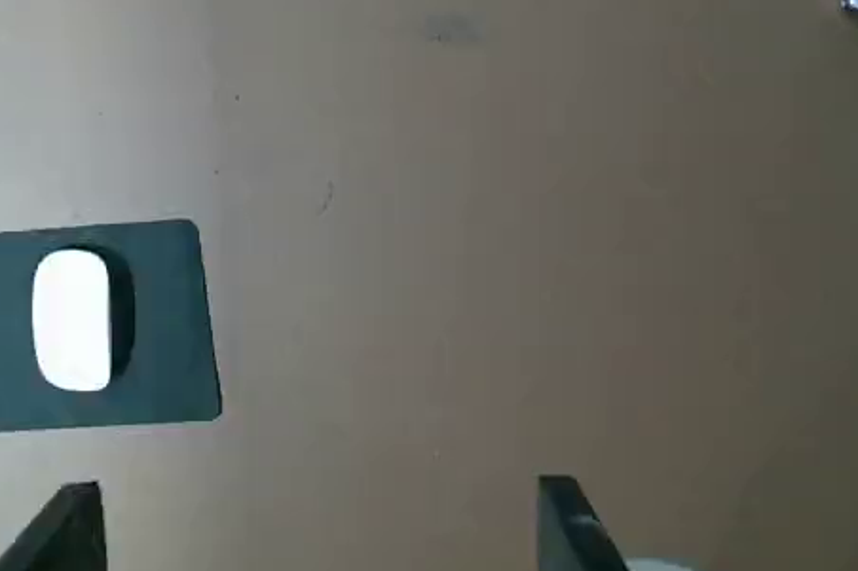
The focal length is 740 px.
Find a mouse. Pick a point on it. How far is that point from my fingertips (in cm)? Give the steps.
Where the fingertips would meet: at (326, 484), depth ~ 15.6 cm
Mouse: at (74, 317), depth ~ 55.4 cm
Forward = object depth - fingertip depth = 55.4 - 15.6 = 39.8 cm
Right of the fingertips ~ -21.2 cm
Down from the fingertips ~ 1.4 cm
Straight-line distance = sqrt(forward**2 + right**2 + down**2) = sqrt(39.8**2 + (-21.2)**2 + 1.4**2) = 45.1 cm
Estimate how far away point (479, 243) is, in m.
0.55
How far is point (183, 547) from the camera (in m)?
0.61
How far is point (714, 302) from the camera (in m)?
0.55
